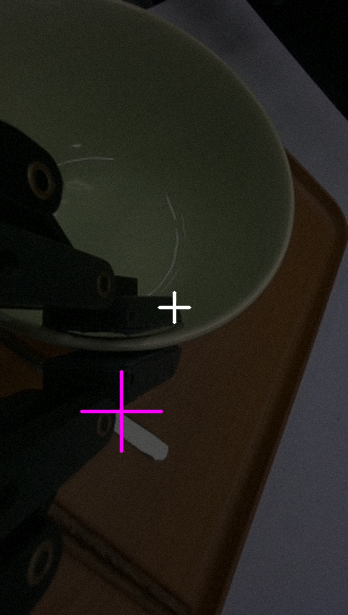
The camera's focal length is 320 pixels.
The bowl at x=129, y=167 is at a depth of 13.6 cm.
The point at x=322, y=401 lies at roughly 23.1 cm from the camera.
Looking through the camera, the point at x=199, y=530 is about 16.0 cm away.
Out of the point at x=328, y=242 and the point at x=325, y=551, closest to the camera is the point at x=325, y=551.
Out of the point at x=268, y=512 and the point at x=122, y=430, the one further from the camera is the point at x=268, y=512.
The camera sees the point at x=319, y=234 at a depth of 29.1 cm.
